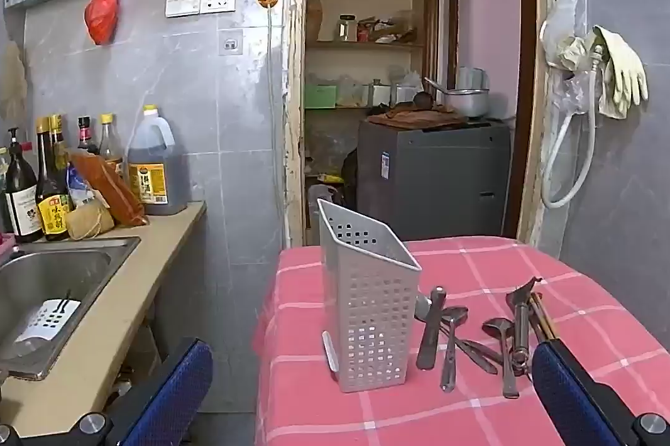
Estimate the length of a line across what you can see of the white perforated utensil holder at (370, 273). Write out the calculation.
True span ≈ 18.2 cm
Edge pixels: (367, 216), (379, 387)
Apparent span = sqrt((379 - 367)^2 + (387 - 216)^2) = 171 px
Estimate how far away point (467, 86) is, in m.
1.661
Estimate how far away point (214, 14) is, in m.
0.749
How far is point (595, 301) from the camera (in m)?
0.494
